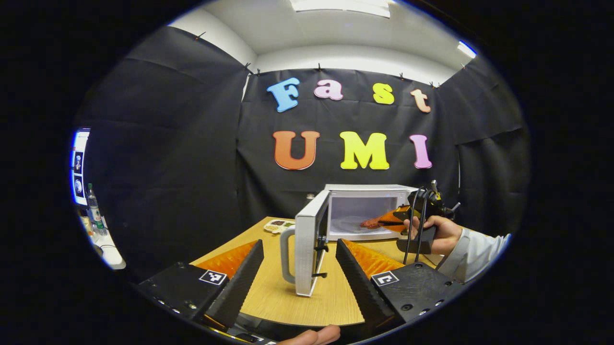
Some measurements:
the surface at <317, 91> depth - 997 millimetres
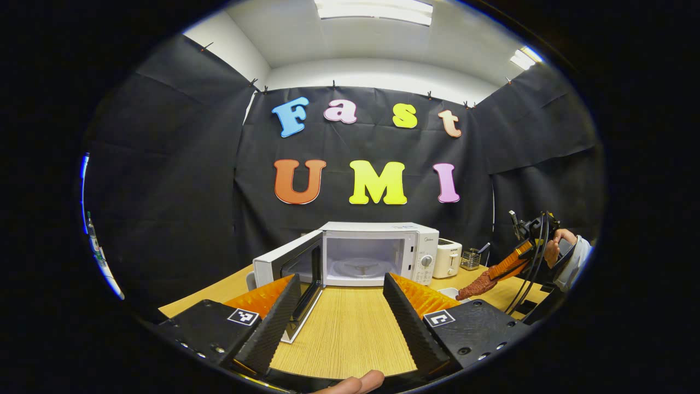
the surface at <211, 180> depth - 710 millimetres
